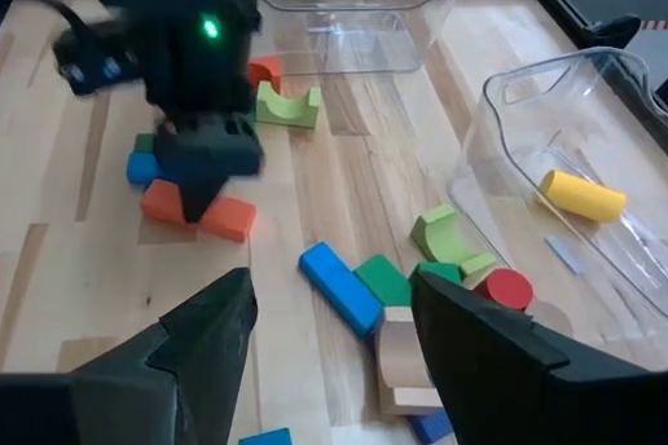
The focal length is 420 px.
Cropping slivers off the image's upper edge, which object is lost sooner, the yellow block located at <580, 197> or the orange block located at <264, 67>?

The orange block.

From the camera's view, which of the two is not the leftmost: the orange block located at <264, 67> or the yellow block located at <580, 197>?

The yellow block.

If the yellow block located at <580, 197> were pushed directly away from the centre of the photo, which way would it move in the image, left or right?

Right.

